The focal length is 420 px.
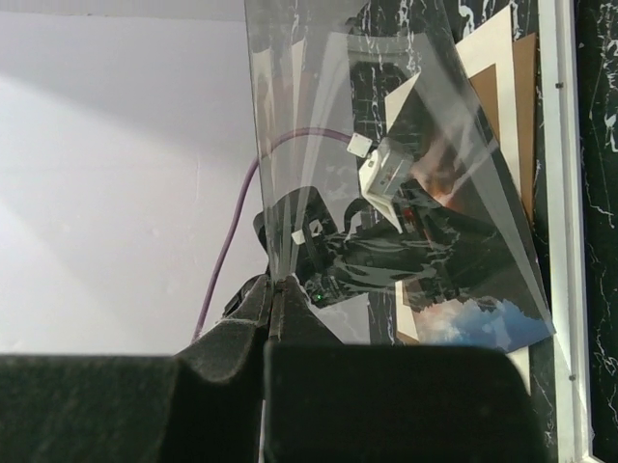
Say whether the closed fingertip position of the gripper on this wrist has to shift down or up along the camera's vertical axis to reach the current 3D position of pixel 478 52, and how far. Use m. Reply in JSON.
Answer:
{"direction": "up", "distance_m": 0.224}

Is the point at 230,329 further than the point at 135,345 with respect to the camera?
No

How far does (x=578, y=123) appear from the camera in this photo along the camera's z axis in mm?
366

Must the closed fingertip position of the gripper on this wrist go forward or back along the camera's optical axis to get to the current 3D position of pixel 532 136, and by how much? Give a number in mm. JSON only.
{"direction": "forward", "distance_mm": 265}

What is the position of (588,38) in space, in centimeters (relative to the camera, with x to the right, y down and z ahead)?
(23.2, -16.1, 35.3)

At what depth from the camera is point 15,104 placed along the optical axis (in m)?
0.75

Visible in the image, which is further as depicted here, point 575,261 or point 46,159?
point 46,159

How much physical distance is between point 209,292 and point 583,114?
0.66m

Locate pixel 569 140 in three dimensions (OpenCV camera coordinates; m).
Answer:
(0.219, -0.077, 0.357)

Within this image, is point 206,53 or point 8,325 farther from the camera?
point 206,53

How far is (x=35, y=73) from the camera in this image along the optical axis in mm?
763

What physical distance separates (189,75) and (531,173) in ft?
2.19

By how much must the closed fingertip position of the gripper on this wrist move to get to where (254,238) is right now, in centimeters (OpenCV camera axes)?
(-9.9, -0.4, 69.6)

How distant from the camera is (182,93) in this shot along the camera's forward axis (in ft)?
2.71

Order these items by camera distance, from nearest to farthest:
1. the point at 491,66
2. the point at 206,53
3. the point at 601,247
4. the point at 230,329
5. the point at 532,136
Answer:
the point at 230,329 < the point at 601,247 < the point at 532,136 < the point at 491,66 < the point at 206,53

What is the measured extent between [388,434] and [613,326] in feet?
1.32

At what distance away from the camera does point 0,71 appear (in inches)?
29.54

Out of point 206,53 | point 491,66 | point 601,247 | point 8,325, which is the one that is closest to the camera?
point 601,247

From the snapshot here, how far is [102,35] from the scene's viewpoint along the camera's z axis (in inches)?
31.27

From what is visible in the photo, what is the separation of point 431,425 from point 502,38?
0.51 m

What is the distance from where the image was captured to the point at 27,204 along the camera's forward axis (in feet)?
2.47

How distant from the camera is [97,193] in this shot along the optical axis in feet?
2.56

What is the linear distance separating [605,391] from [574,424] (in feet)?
0.13

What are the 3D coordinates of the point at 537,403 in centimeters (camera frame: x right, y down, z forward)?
(23.2, 17.6, 42.7)

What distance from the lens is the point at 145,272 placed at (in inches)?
31.28

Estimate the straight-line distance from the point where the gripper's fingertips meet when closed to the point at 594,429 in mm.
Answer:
373

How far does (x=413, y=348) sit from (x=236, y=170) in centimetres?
83.4
